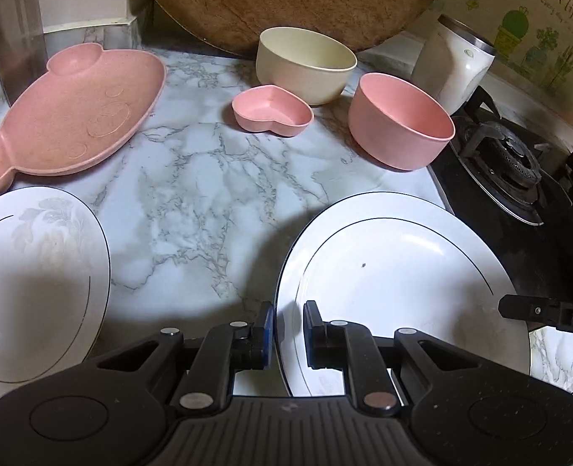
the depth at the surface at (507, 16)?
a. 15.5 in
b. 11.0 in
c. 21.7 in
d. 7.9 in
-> a.
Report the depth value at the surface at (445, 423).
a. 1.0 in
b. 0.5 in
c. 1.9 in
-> c.
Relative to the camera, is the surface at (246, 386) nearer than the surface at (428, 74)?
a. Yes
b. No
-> a.
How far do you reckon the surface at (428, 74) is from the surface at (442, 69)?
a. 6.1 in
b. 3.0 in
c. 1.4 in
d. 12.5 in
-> c.
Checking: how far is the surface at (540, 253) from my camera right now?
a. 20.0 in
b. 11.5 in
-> b.
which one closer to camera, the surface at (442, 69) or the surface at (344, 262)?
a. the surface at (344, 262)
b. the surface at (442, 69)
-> a.
